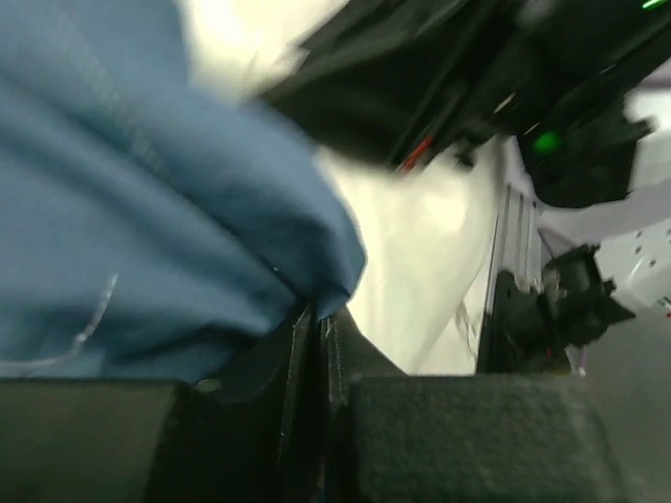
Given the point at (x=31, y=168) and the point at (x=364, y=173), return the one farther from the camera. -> point at (x=364, y=173)
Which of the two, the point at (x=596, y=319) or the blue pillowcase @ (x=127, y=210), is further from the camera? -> point at (x=596, y=319)
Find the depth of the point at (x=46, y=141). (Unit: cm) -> 11.2
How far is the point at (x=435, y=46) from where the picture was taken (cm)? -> 17.3
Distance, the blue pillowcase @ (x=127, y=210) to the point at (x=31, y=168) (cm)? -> 2.6
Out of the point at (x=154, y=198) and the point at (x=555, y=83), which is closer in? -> point at (x=154, y=198)
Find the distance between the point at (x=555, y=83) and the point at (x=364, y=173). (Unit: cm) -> 13.9
